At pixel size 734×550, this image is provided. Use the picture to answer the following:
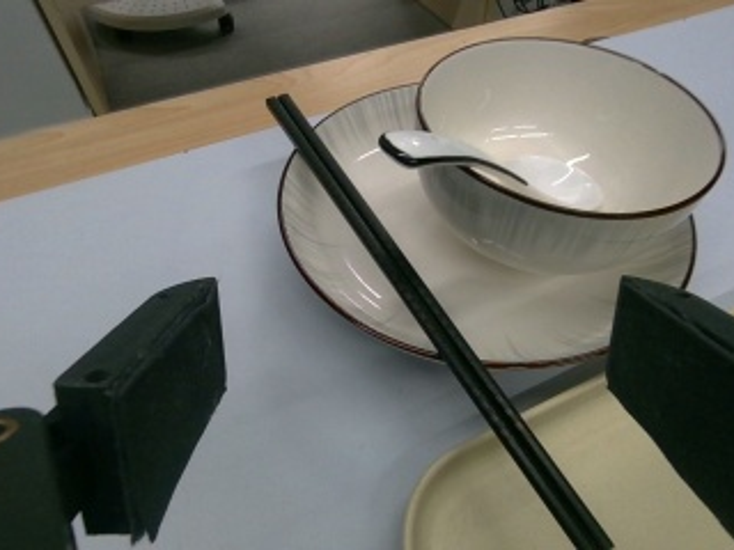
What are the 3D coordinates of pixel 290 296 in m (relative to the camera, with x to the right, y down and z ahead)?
(-0.035, 0.010, 0.226)

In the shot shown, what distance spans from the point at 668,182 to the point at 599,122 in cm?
4.3

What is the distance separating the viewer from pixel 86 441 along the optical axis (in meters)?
0.06

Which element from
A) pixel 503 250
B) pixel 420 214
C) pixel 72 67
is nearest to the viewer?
pixel 503 250

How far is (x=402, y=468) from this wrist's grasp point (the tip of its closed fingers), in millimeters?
89

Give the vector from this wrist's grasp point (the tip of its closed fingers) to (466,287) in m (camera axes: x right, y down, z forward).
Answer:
(0.035, -0.002, 0.106)

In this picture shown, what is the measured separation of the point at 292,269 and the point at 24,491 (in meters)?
0.19

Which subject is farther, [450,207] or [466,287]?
[466,287]

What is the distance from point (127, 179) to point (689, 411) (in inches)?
11.21

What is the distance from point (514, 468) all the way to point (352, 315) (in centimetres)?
7.9

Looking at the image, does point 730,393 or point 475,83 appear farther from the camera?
point 475,83

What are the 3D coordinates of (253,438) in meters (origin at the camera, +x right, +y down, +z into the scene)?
(-0.042, 0.061, 0.185)

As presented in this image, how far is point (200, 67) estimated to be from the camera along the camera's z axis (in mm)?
1469

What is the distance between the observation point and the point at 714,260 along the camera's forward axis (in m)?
0.24

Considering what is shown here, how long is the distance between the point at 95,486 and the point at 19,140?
0.36m

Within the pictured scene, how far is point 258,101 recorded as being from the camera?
0.36 meters

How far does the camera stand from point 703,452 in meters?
0.07

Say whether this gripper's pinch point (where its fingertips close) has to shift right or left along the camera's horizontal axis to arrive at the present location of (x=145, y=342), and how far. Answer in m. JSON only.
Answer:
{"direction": "left", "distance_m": 0.042}

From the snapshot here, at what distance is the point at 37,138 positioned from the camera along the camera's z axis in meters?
0.34

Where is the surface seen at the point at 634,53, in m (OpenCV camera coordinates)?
(0.195, -0.161, 0.361)

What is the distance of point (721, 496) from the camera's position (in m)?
0.07

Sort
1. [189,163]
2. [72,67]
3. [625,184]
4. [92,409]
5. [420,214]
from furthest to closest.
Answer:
[72,67] > [189,163] > [420,214] > [625,184] > [92,409]

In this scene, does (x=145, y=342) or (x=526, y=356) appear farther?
(x=526, y=356)

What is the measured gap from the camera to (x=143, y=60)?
1497 millimetres

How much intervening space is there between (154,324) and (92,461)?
0.02 metres

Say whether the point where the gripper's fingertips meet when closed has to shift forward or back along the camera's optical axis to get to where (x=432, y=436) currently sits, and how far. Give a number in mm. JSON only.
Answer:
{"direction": "forward", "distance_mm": 71}

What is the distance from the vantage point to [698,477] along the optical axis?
2.94 inches
